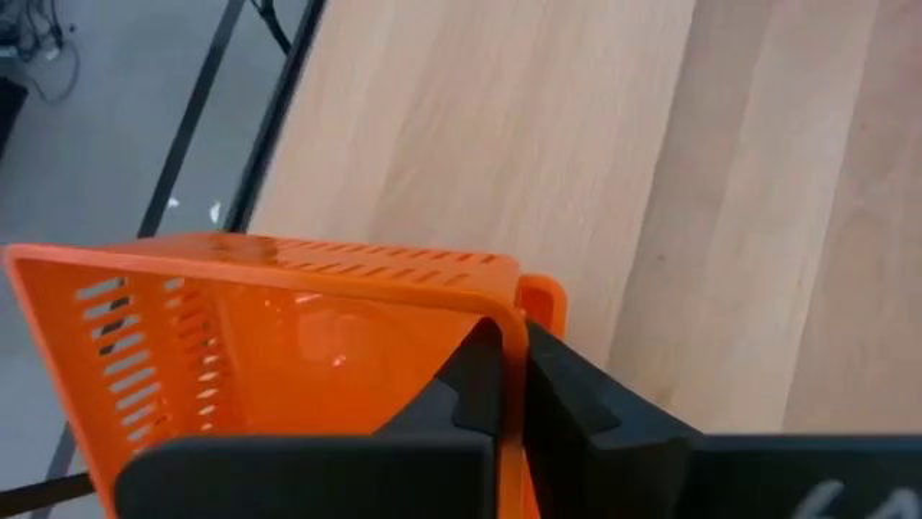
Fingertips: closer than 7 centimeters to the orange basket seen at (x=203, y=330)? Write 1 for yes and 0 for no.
0
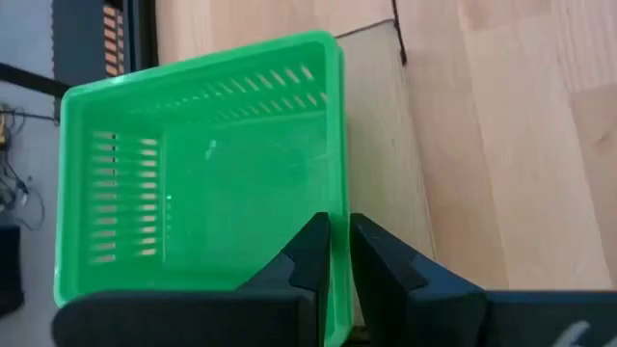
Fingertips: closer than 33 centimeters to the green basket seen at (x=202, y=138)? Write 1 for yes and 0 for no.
1
